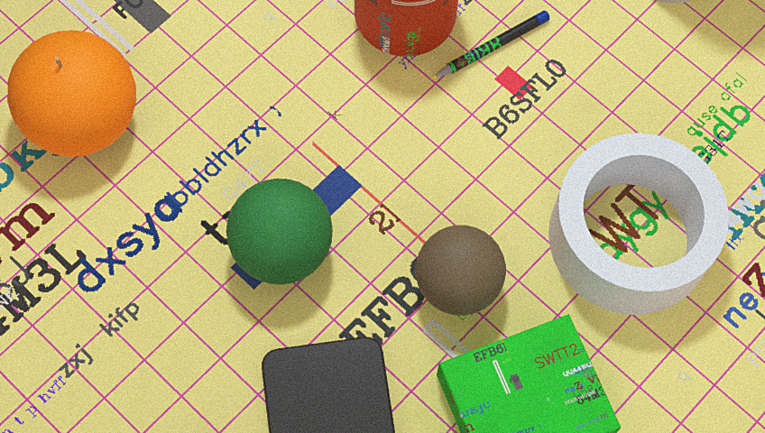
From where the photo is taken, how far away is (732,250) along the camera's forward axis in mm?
880

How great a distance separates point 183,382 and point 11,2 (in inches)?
11.95

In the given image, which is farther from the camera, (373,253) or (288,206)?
(373,253)

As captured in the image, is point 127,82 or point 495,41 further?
point 495,41

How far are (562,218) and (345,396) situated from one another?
0.17 m

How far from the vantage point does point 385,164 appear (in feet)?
2.94

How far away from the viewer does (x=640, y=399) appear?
2.762ft

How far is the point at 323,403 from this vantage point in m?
0.83

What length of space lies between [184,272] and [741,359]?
361 mm

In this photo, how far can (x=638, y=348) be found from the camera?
854 millimetres

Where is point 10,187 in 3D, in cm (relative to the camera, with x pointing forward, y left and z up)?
(88.6, 24.6, 1.9)

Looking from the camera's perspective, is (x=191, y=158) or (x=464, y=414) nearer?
(x=464, y=414)

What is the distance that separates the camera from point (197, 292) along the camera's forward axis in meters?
0.86

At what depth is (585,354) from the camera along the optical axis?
821 mm

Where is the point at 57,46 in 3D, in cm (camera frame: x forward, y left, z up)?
(84.3, 20.4, 10.7)

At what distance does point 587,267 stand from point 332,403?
0.585 ft

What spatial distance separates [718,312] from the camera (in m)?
0.86
